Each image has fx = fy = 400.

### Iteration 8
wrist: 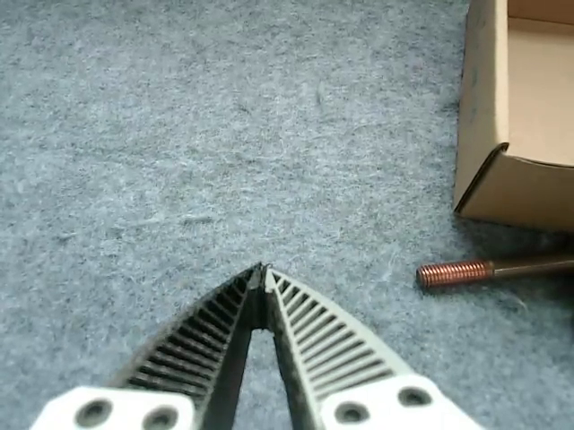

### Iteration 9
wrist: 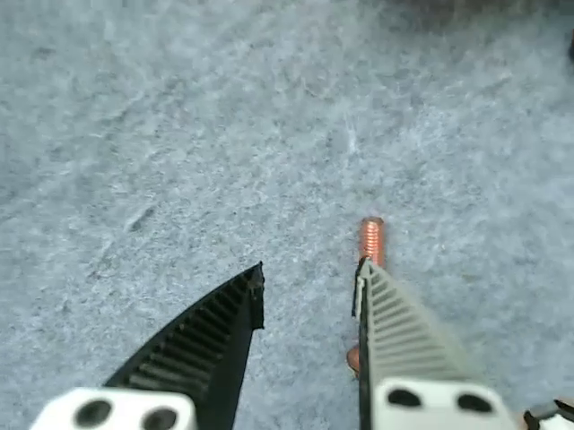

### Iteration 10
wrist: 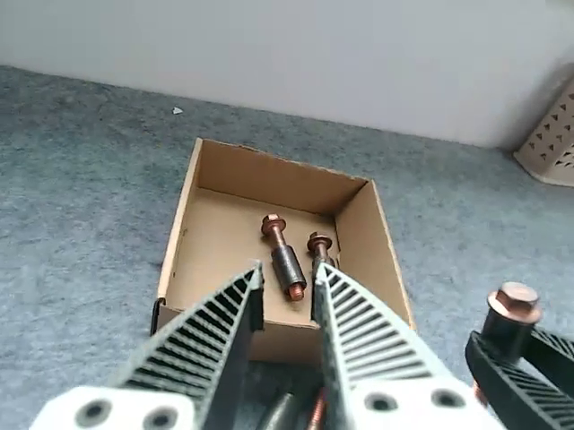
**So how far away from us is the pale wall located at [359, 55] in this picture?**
approx. 0.462m

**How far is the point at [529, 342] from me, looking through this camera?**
approx. 0.173m

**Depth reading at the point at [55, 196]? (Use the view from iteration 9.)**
approx. 0.173m

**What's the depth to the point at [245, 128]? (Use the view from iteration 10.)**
approx. 0.447m

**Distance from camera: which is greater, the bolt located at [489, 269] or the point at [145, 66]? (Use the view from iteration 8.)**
the point at [145, 66]

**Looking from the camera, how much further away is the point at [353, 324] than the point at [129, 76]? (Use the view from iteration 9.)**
approx. 0.032m

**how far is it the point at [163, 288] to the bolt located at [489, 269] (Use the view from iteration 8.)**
approx. 0.143m

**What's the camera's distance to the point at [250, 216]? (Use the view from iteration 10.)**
approx. 0.348m

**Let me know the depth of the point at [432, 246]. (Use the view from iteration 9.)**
approx. 0.168m

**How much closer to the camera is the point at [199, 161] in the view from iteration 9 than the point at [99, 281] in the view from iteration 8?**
0.025m

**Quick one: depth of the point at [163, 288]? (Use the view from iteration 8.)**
approx. 0.184m

